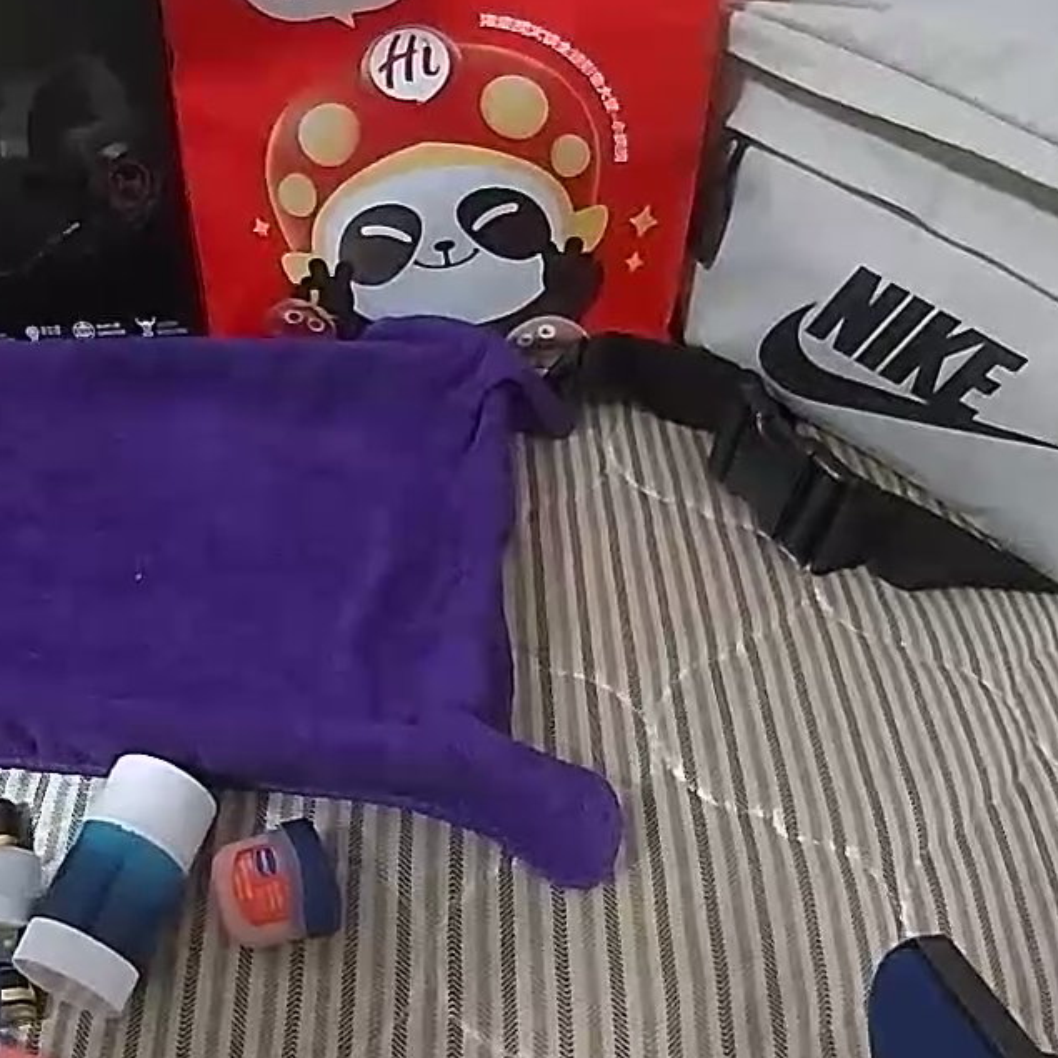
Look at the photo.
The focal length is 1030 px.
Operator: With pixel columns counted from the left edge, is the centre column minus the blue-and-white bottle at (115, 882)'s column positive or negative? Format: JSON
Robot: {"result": "positive"}
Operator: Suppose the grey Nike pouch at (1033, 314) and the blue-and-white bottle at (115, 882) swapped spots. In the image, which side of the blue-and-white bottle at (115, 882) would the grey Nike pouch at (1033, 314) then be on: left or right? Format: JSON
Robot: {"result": "left"}
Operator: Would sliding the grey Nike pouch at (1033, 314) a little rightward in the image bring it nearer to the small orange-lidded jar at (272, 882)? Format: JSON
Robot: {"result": "no"}
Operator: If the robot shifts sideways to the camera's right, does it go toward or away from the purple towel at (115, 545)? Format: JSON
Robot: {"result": "away from"}
